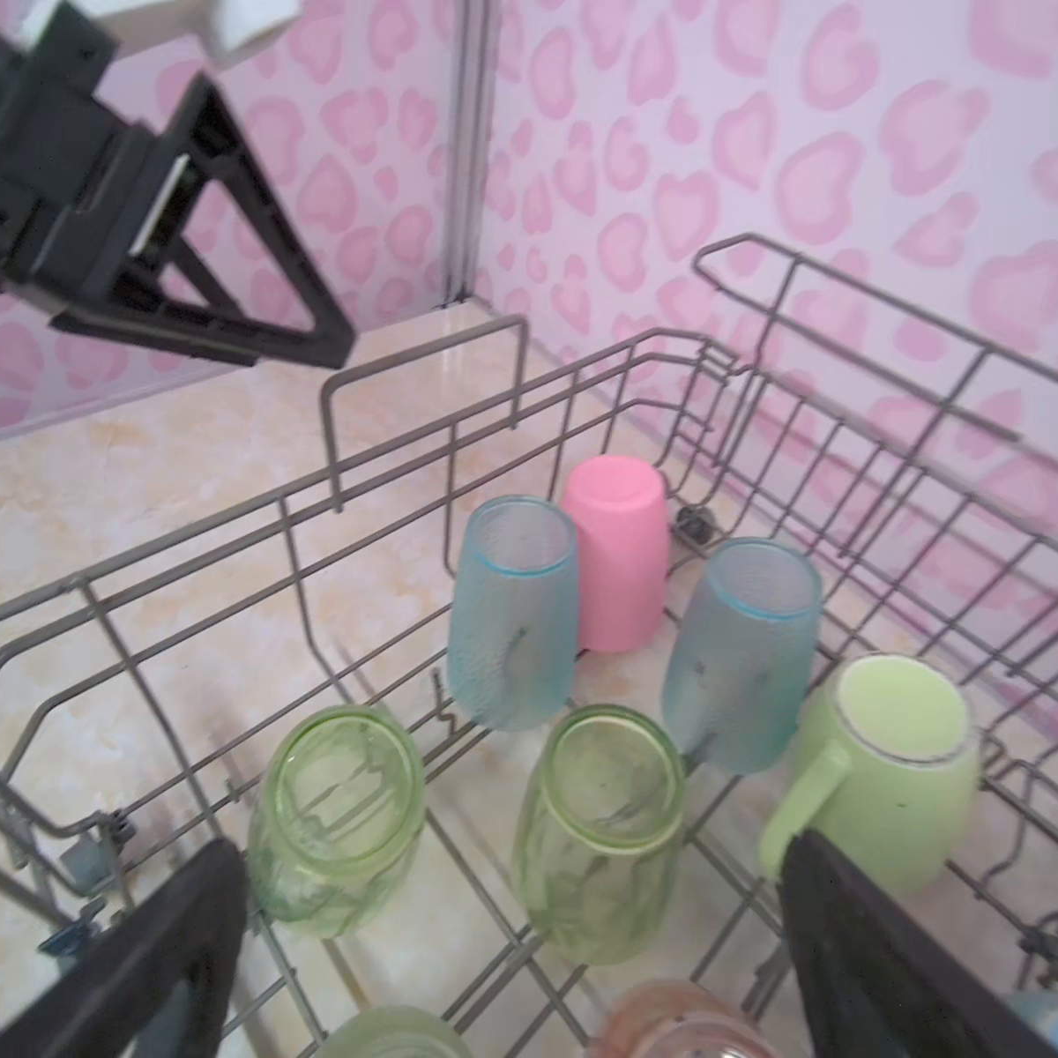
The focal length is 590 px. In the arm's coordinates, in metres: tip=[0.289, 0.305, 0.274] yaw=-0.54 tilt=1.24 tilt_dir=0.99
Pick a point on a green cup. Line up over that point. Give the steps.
Green cup: at (886, 740)
Where the gripper would land: below the picture
Gap right in the picture ≈ 0.192 m
Gap up in the picture ≈ 0.094 m
Picture right, in the arm's axes = (cos(yaw), sin(yaw)) = (cos(-0.54), sin(-0.54)) = (0.858, -0.514)
Picture up, in the arm's axes = (-sin(yaw), cos(yaw)) = (0.514, 0.858)
Move = gap right · picture right + gap up · picture up = 0.192 · (0.858, -0.514) + 0.094 · (0.514, 0.858) = (0.213, -0.018) m
Target = tip + move = (0.289, 0.305) + (0.213, -0.018) = (0.502, 0.287) m
Length of the move = √(0.213² + (-0.018)²) = 0.214 m
Lined up before the move (within 0.02 m)? 0.214 ≥ 0.02, so no
